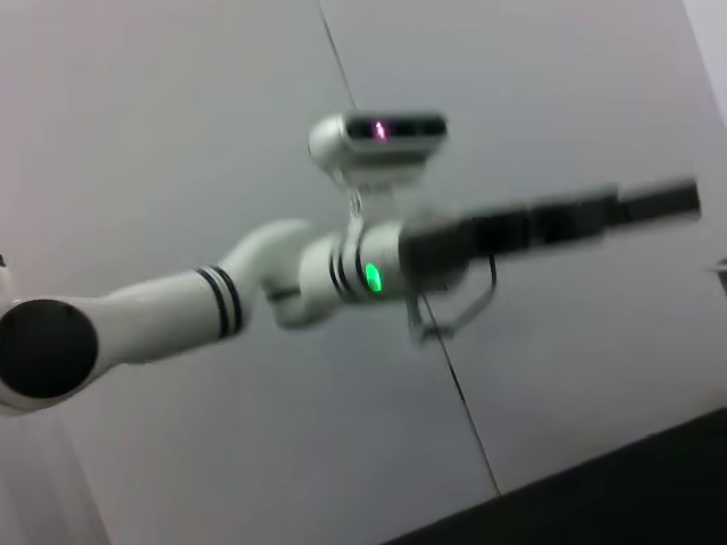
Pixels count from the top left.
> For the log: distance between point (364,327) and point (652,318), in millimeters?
That's roughly 348 millimeters.
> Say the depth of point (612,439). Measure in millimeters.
Looks like 807 millimeters.
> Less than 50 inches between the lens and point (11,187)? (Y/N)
Y
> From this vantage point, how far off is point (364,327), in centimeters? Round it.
Approximately 76 centimeters.
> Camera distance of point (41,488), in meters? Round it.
That's 1.78 meters.
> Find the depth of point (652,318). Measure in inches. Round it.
Maybe 32 inches.
